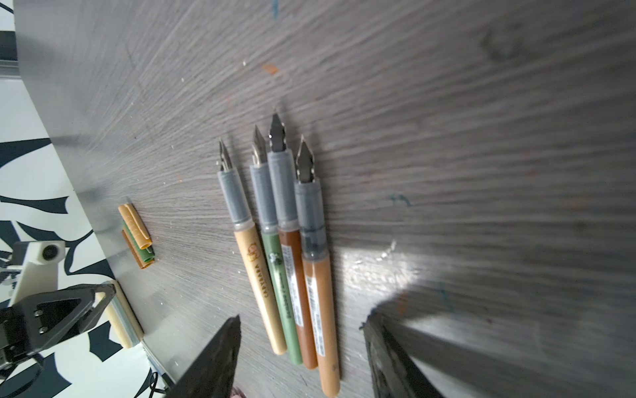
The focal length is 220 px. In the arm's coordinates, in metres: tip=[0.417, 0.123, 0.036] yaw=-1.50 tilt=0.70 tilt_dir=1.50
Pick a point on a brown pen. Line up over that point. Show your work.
Brown pen: at (279, 156)
Going straight down, the gripper lands at: (316, 312)
Gap right in the image ≈ -0.017 m
Gap up in the image ≈ 0.064 m
Image right, in the arm's axes = (cos(yaw), sin(yaw)) = (cos(-1.50), sin(-1.50)) = (0.071, -0.997)
Image up, in the arm's axes = (-sin(yaw), cos(yaw)) = (0.997, 0.071)
Move = gap right × image right + gap up × image up = -0.017 × (0.071, -0.997) + 0.064 × (0.997, 0.071) = (0.063, 0.021) m
New position = tip + move = (0.417, 0.123) + (0.063, 0.021) = (0.480, 0.144) m
Length of the move = √(0.063² + 0.021²) = 0.066 m
Lined up before moving (within 0.02 m)? 0.066 ≥ 0.02, so no
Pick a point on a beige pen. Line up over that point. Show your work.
Beige pen: at (246, 232)
Going straight down, the gripper lands at: (316, 312)
Gap right in the image ≈ -0.044 m
Gap up in the image ≈ 0.023 m
Image right, in the arm's axes = (cos(yaw), sin(yaw)) = (cos(-1.50), sin(-1.50)) = (0.071, -0.997)
Image up, in the arm's axes = (-sin(yaw), cos(yaw)) = (0.997, 0.071)
Move = gap right × image right + gap up × image up = -0.044 × (0.071, -0.997) + 0.023 × (0.997, 0.071) = (0.020, 0.046) m
New position = tip + move = (0.417, 0.123) + (0.020, 0.046) = (0.437, 0.169) m
Length of the move = √(0.020² + 0.046²) = 0.050 m
Lined up before moving (within 0.02 m)? 0.050 ≥ 0.02, so no
